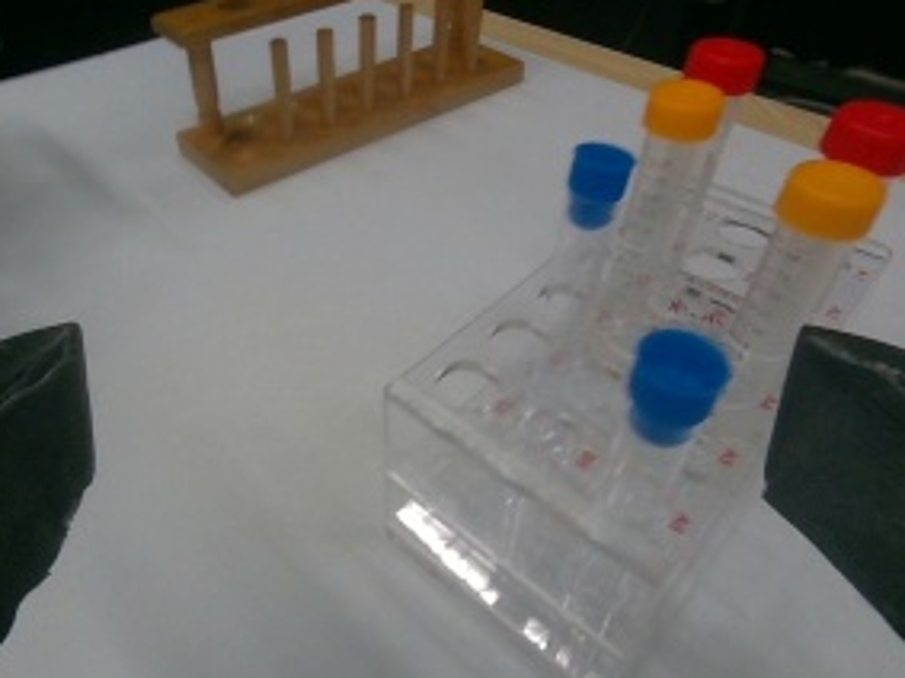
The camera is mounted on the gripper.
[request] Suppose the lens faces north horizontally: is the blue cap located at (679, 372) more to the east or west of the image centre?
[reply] East
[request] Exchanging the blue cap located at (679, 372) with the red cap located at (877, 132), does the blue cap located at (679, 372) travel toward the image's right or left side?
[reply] Right
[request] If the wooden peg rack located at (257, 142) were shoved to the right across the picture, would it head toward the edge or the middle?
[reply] The middle
